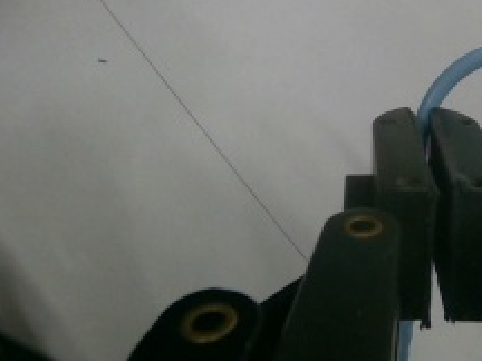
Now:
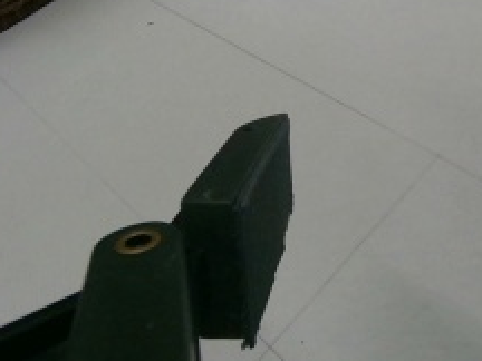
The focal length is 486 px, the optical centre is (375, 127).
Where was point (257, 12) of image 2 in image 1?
[257, 89]
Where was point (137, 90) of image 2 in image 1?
[74, 189]
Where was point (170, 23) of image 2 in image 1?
[132, 68]
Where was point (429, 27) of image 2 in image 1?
hidden
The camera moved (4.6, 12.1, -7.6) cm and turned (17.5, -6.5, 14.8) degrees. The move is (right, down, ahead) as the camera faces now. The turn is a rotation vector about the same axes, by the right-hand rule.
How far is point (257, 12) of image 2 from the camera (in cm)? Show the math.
In image 1: (257, 89)
Lens distortion: small
Corrected for the turn = (257, 89) rotated by (-17.5, 6.5, -14.8) degrees = (325, 262)
Parallax in y = 262 − 12 = 250 px
Pixels from centre = 262 − 127 = 135 px
Depth = (focal length × move down − pixels from centre × move ahead) ÷ parallax = (486 × 12.1 − 135 × (-7.6)) ÷ 250 = (5880.6 − (-1026)) ÷ 250 = 6906.6 ÷ 250 = 27.6 cm
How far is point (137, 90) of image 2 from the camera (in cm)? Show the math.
In image 1: (74, 189)
Lens distortion: small
Corrected for the turn = (74, 189) rotated by (-17.5, 6.5, -14.8) degrees = (163, 416)
Parallax in y = 416 − 90 = 326 px
Pixels from centre = 416 − 127 = 289 px
Depth = (focal length × move down − pixels from centre × move ahead) ÷ parallax = (486 × 12.1 − 289 × (-7.6)) ÷ 326 = (5880.6 − (-2196.4)) ÷ 326 = 8077 ÷ 326 = 24.8 cm
